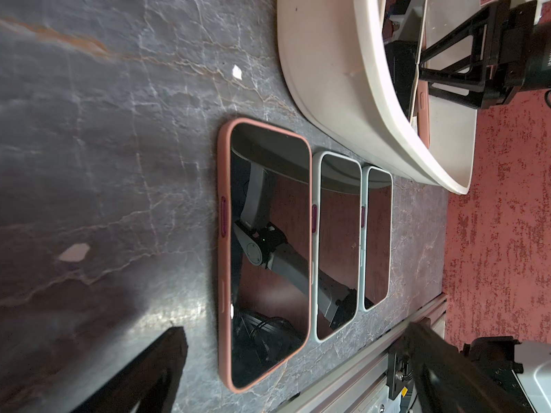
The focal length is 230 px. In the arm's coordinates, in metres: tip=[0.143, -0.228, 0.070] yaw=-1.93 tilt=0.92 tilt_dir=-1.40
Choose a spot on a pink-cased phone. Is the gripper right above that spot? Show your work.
Pink-cased phone: pixel (225, 218)
Spot straight below the gripper: (229, 298)
Error right in the image ≈ -0.002 m
Error up in the image ≈ 0.042 m
Image right, in the arm's axes = (cos(yaw), sin(yaw)) = (cos(-1.93), sin(-1.93)) = (-0.352, -0.936)
Image up, in the arm's axes = (-sin(yaw), cos(yaw)) = (0.936, -0.352)
Move = error right × image right + error up × image up = -0.002 × (-0.352, -0.936) + 0.042 × (0.936, -0.352) = (0.040, -0.013) m
New position = tip + move = (0.143, -0.228) + (0.040, -0.013) = (0.183, -0.241) m
Distance to move = √(0.040² + (-0.013)²) = 0.042 m
Lined up (within 0.02 m)? 0.042 ≥ 0.02, so no
